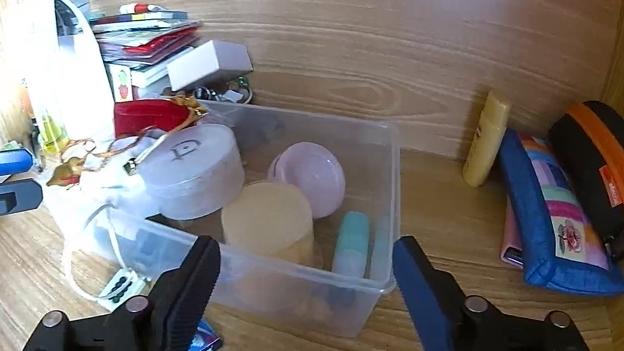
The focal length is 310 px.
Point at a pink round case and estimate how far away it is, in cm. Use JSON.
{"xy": [309, 171], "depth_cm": 24.1}
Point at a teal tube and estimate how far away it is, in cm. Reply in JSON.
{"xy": [350, 242], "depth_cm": 23.0}
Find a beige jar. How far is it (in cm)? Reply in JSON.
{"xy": [266, 219], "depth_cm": 17.4}
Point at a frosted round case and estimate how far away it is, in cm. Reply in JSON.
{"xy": [194, 167], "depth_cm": 16.6}
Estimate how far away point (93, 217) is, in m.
0.168
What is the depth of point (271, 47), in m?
0.349
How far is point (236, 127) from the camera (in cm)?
29.4
